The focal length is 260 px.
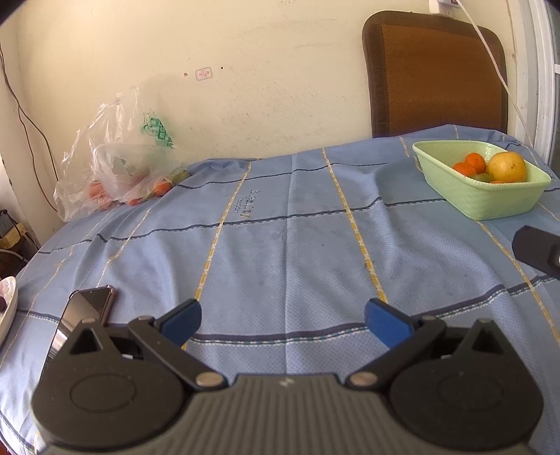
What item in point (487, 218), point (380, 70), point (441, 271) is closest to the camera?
point (441, 271)

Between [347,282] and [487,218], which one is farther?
[487,218]

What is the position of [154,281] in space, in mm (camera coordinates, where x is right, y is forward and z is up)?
(-139, 249, -43)

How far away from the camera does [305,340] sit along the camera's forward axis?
0.173m

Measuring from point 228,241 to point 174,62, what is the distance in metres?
0.415

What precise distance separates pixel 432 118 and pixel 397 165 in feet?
0.664

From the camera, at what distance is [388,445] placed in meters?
0.037

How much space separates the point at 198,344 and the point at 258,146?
0.442 metres

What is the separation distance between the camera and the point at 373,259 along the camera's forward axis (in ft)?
0.739

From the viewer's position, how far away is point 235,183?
446mm

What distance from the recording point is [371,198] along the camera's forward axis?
1.009 ft

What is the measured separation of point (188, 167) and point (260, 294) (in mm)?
429

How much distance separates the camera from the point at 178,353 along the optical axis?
0.070 metres

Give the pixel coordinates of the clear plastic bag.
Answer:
(116, 165)

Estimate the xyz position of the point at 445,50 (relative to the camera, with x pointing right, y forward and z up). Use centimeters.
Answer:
(32.2, 34.6, 38.6)

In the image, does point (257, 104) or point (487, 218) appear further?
point (257, 104)

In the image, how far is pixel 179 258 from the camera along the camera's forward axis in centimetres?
27.1

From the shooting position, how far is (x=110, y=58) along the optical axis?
373 mm
